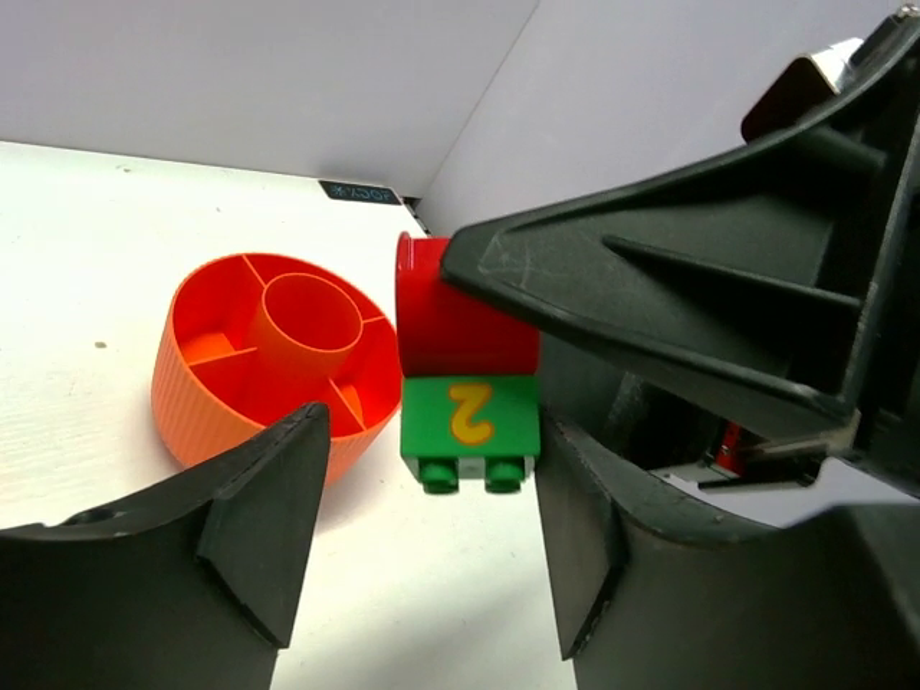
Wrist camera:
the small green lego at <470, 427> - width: 30 mm.
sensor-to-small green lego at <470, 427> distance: 126 mm.
